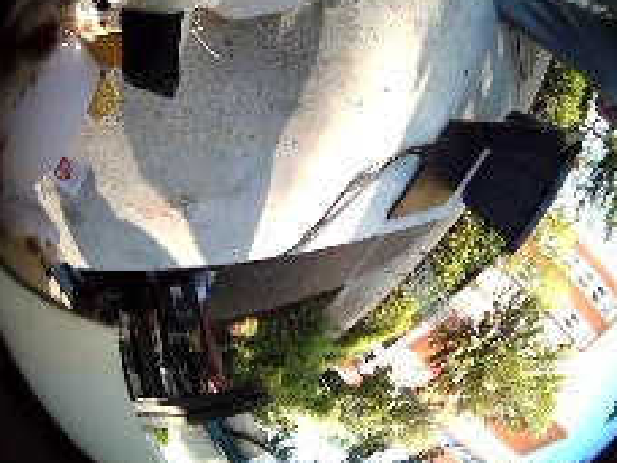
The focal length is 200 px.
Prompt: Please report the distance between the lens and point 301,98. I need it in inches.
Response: 6.2 in

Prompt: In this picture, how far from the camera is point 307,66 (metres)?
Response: 0.135 m

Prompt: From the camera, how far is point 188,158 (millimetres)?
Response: 159 mm

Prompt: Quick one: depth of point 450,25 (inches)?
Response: 5.3 in

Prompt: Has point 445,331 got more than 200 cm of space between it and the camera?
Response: yes

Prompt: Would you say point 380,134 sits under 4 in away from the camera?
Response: no

